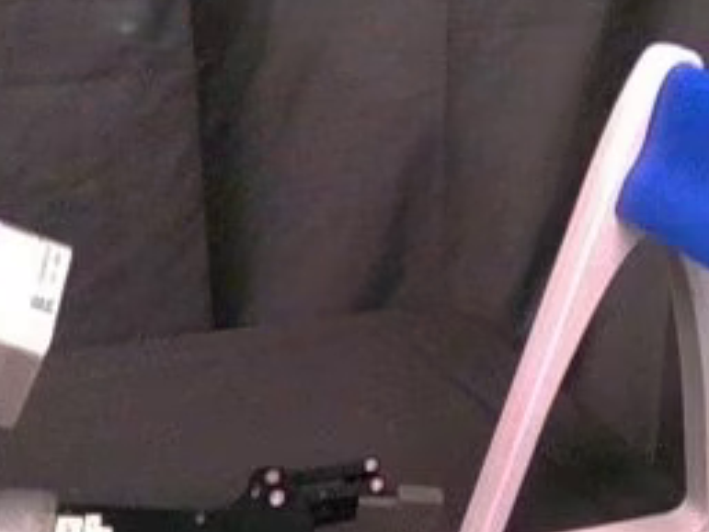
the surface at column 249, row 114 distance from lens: 0.79m.
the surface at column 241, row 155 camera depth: 0.80m.
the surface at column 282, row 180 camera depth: 0.82m.
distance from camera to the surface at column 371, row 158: 0.83m.
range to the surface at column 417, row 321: 0.86m.
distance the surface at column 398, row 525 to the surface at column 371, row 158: 0.32m.
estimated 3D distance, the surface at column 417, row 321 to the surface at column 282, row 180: 0.16m.
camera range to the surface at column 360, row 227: 0.85m.
